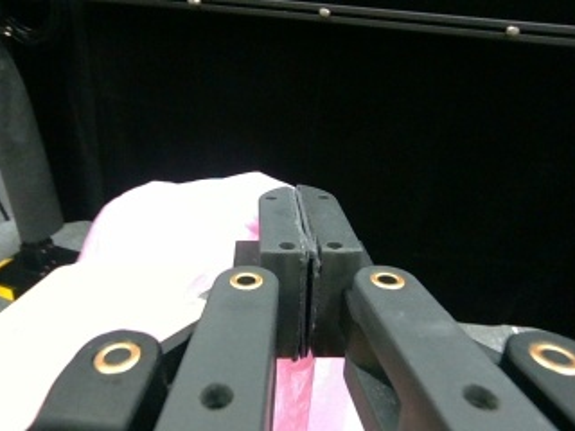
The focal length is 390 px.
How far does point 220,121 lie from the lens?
118.1 centimetres

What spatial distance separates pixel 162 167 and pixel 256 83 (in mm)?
449

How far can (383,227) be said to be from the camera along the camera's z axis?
121.9cm

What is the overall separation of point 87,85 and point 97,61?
0.088 m

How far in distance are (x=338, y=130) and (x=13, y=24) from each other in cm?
107.8

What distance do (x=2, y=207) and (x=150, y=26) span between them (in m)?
1.417

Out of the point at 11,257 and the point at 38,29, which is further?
the point at 11,257

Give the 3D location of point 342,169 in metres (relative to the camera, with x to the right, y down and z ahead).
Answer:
(0.159, -0.135, 1.162)

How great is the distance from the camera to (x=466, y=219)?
1153 millimetres

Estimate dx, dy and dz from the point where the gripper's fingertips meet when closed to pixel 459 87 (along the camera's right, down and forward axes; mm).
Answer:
(424, -323, 886)

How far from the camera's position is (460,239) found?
3.889ft

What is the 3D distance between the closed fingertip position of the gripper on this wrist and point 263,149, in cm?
109.9

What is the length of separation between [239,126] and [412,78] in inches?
19.50

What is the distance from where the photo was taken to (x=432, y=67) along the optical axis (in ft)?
3.242

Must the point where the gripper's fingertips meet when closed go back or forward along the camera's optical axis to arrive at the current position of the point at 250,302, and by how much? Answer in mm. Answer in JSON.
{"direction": "back", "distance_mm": 42}

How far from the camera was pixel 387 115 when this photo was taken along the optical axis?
3.495ft

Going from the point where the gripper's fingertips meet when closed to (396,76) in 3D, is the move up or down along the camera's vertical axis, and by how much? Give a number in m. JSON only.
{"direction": "up", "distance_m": 0.358}

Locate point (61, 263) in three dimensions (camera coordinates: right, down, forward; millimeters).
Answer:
(-914, 193, 1520)

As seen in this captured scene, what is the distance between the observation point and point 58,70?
125.4 cm

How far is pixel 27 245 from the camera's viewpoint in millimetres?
1493

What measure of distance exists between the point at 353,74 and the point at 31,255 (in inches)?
54.65

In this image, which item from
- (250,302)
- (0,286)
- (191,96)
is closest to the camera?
(250,302)

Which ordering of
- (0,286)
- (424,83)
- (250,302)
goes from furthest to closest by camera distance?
(0,286), (424,83), (250,302)

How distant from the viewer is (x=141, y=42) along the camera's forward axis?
1131 millimetres

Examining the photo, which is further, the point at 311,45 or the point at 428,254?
the point at 428,254

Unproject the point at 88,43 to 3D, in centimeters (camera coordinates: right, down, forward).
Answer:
(-61.9, -53.5, 117.2)
